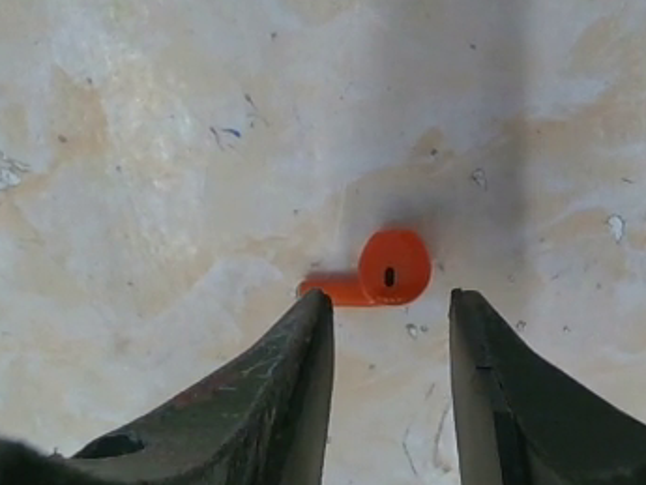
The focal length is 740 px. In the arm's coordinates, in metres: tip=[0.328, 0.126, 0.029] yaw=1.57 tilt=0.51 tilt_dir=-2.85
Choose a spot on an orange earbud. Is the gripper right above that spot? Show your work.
Orange earbud: at (390, 276)
Going straight down, the gripper lands at: (401, 283)
Offset right in the image ~ -0.003 m
Offset up in the image ~ 0.001 m
Image right, in the arm's axes = (cos(yaw), sin(yaw)) = (cos(1.57), sin(1.57)) = (0.001, 1.000)
Image up, in the arm's axes = (-sin(yaw), cos(yaw)) = (-1.000, 0.001)
Move = offset right * image right + offset up * image up = -0.003 * (0.001, 1.000) + 0.001 * (-1.000, 0.001) = (-0.001, -0.003) m
Goal = tip + move = (0.328, 0.126) + (-0.001, -0.003) = (0.327, 0.123) m
Length of the move = sqrt((-0.001)**2 + (-0.003)**2) = 0.003 m
Lined up (within 0.02 m)? 0.003 < 0.02, so yes
